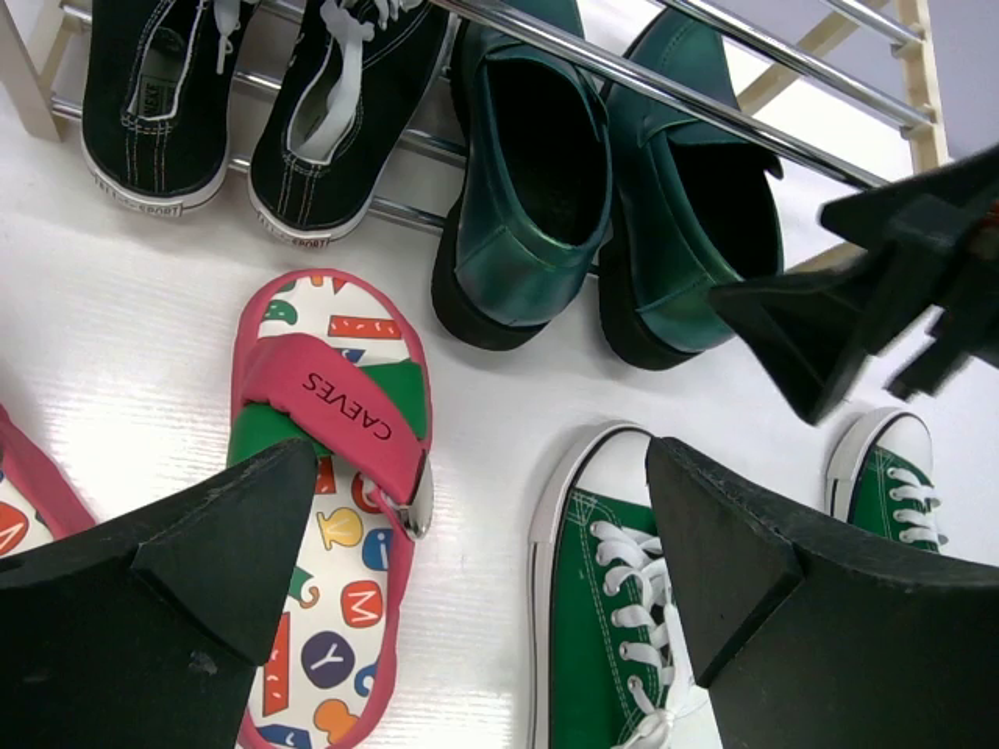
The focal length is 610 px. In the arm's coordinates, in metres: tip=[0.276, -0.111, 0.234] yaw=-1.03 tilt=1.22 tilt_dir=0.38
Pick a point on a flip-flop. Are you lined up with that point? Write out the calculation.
Flip-flop: at (336, 517)
Where the gripper would land if lowered straight down: (346, 515)
Error right in the picture ≈ -0.005 m
Error up in the picture ≈ -0.001 m
Picture right, in the arm's axes = (cos(yaw), sin(yaw)) = (cos(-1.03), sin(-1.03)) = (0.515, -0.857)
Picture up, in the arm's axes = (-sin(yaw), cos(yaw)) = (0.857, 0.515)
Move = error right * picture right + error up * picture up = -0.005 * (0.515, -0.857) + (-0.001) * (0.857, 0.515) = (-0.003, 0.004) m
New position = tip + move = (0.276, -0.111) + (-0.003, 0.004) = (0.273, -0.107) m
Distance to move = sqrt((-0.003)^2 + 0.004^2) = 0.005 m
Lined up (within 0.02 m)? 0.005 < 0.02, so yes
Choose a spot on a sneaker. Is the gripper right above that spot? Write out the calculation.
Sneaker: at (601, 626)
Where the gripper would land if lowered straight down: (346, 515)
Error right in the picture ≈ 0.145 m
Error up in the picture ≈ -0.060 m
Picture right, in the arm's axes = (cos(yaw), sin(yaw)) = (cos(-1.03), sin(-1.03)) = (0.515, -0.857)
Picture up, in the arm's axes = (-sin(yaw), cos(yaw)) = (0.857, 0.515)
Move = error right * picture right + error up * picture up = 0.145 * (0.515, -0.857) + (-0.060) * (0.857, 0.515) = (0.023, -0.155) m
New position = tip + move = (0.276, -0.111) + (0.023, -0.155) = (0.299, -0.266) m
Distance to move = sqrt(0.023^2 + (-0.155)^2) = 0.157 m
Lined up (within 0.02 m)? 0.157 >= 0.02, so no
